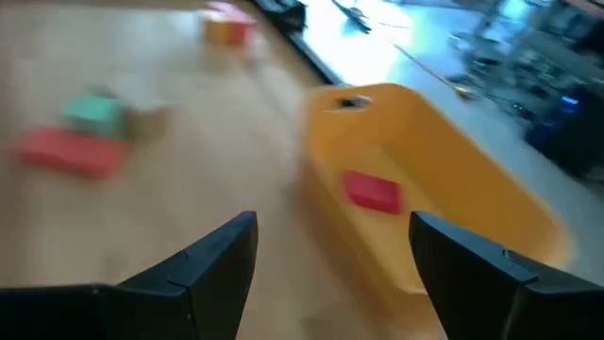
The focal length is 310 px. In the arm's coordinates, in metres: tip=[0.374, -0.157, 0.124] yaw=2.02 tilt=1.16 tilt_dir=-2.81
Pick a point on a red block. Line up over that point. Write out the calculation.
Red block: pixel (85, 155)
Going straight down, the gripper lands at: (271, 335)
Gap right in the image: about -0.159 m
Gap up in the image: about 0.109 m
Image right, in the arm's axes = (cos(yaw), sin(yaw)) = (cos(2.02), sin(2.02)) = (-0.434, 0.901)
Image up, in the arm's axes = (-sin(yaw), cos(yaw)) = (-0.901, -0.434)
Move = gap right * image right + gap up * image up = -0.159 * (-0.434, 0.901) + 0.109 * (-0.901, -0.434) = (-0.029, -0.191) m
Goal = tip + move = (0.374, -0.157) + (-0.029, -0.191) = (0.345, -0.348) m
Length of the move = sqrt((-0.029)^2 + (-0.191)^2) = 0.193 m
Already lined up (within 0.02 m)? 0.193 >= 0.02, so no
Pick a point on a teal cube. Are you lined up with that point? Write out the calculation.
Teal cube: pixel (92, 112)
Going straight down, the gripper lands at: (271, 335)
Gap right in the image: about -0.163 m
Gap up in the image: about 0.139 m
Image right, in the arm's axes = (cos(yaw), sin(yaw)) = (cos(2.02), sin(2.02)) = (-0.434, 0.901)
Image up, in the arm's axes = (-sin(yaw), cos(yaw)) = (-0.901, -0.434)
Move = gap right * image right + gap up * image up = -0.163 * (-0.434, 0.901) + 0.139 * (-0.901, -0.434) = (-0.054, -0.207) m
Goal = tip + move = (0.374, -0.157) + (-0.054, -0.207) = (0.320, -0.364) m
Length of the move = sqrt((-0.054)^2 + (-0.207)^2) = 0.214 m
Lined up (within 0.02 m)? 0.214 >= 0.02, so no
